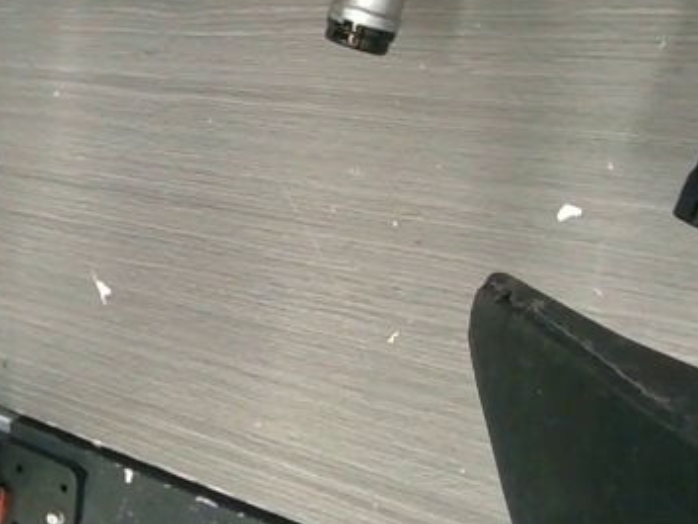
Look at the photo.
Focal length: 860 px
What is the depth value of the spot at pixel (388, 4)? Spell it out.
thirty-three centimetres
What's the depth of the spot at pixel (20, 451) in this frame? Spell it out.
fifty-five centimetres
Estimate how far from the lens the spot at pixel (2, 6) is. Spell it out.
fifty-three centimetres
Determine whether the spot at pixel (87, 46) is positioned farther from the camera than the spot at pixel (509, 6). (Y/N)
Y
